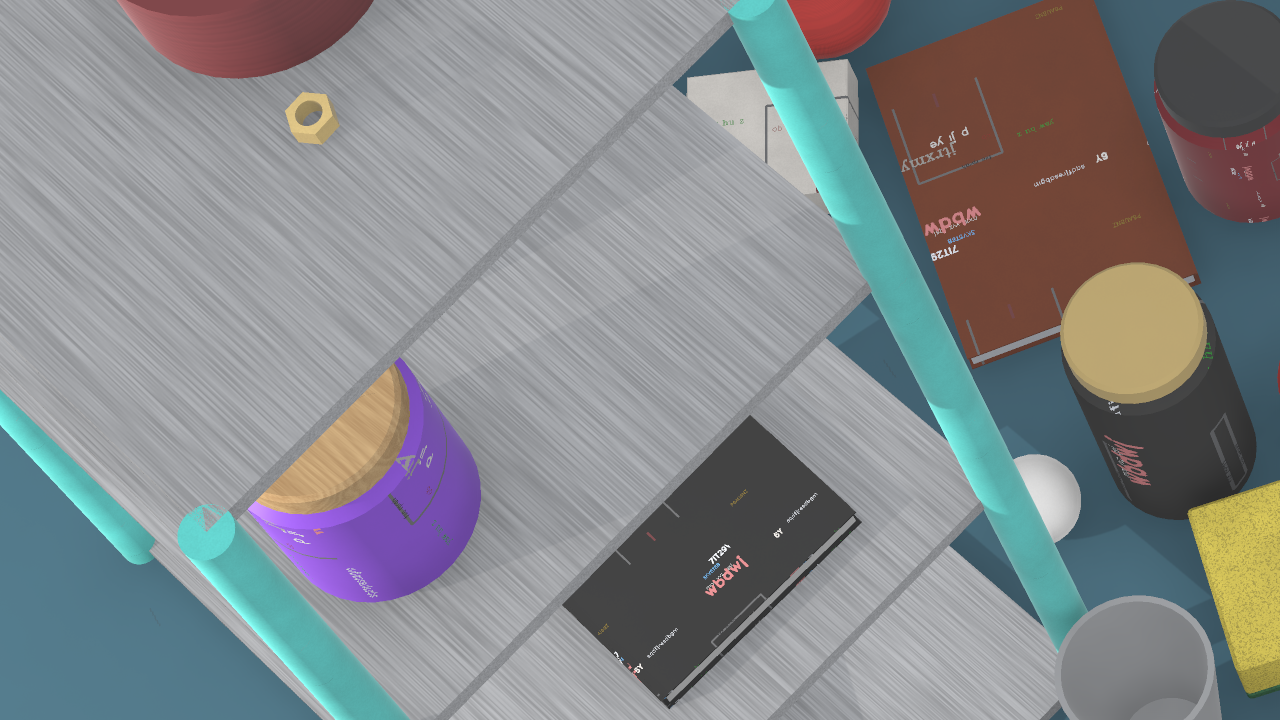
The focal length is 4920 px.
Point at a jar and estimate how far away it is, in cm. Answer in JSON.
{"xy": [1157, 389], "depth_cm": 222.7}
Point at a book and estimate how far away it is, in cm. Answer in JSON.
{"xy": [1025, 170], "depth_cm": 244.4}
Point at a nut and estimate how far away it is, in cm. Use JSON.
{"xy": [304, 109], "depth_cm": 176.0}
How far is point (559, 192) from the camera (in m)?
1.73
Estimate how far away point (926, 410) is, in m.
2.42
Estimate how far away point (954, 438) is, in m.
2.06
